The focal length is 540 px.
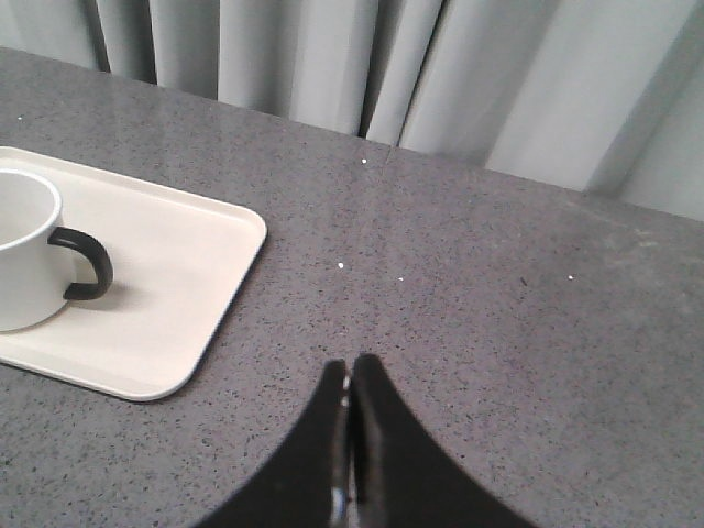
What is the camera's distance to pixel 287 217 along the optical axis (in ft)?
1.80

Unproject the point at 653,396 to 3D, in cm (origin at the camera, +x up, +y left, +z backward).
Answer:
(-12.0, -25.2, -45.1)

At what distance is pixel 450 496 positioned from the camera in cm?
6.5

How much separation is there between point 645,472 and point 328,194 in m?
0.38

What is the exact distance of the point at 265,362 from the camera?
419mm

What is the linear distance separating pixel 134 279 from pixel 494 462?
0.32 meters

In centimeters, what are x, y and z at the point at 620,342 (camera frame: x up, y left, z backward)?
(-8.2, -24.4, -49.0)

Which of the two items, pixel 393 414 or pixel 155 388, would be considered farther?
pixel 155 388

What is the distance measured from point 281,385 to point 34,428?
16.2 centimetres

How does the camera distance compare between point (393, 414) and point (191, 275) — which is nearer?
point (393, 414)

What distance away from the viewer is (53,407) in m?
0.37

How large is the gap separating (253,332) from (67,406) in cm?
13.8

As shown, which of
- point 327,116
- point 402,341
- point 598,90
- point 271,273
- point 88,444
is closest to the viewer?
point 88,444

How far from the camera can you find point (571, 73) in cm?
60.2

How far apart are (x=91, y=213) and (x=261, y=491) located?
49.9 centimetres

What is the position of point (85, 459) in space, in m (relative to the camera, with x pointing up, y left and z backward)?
(-0.132, 0.167, -0.346)

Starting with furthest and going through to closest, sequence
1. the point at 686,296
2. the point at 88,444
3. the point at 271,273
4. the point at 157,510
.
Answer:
1. the point at 686,296
2. the point at 271,273
3. the point at 88,444
4. the point at 157,510

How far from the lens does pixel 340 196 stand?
1.927ft

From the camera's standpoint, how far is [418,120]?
2.140 feet

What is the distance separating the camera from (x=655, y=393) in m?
0.45

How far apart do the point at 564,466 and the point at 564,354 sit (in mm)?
107

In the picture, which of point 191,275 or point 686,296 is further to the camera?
point 686,296

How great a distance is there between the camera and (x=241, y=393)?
396 mm
